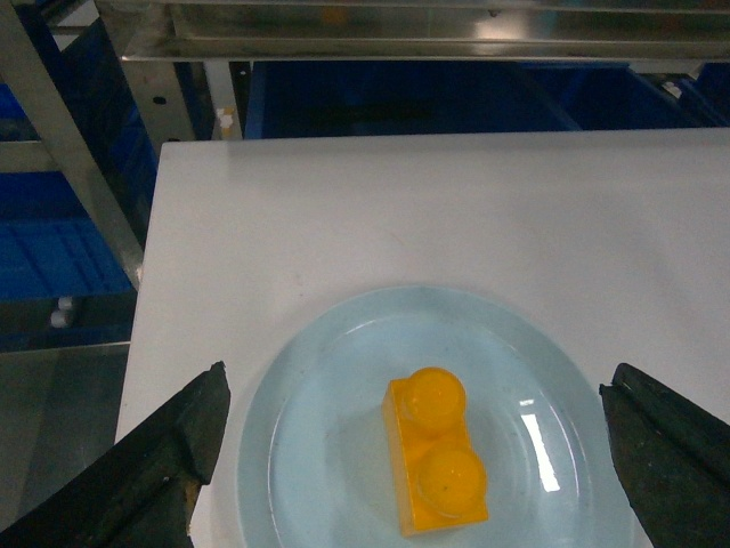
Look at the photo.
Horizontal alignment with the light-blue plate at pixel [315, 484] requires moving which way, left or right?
Left.
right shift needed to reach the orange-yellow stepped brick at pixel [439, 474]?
Yes.
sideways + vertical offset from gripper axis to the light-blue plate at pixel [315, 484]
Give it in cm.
Left: 3.6 cm / down: 11.8 cm.
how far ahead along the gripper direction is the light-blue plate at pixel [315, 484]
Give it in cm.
6.4 cm.
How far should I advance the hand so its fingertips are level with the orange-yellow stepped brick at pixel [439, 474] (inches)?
1.4 in.
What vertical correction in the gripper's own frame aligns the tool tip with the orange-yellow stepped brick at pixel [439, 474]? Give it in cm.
Down: 7.5 cm.
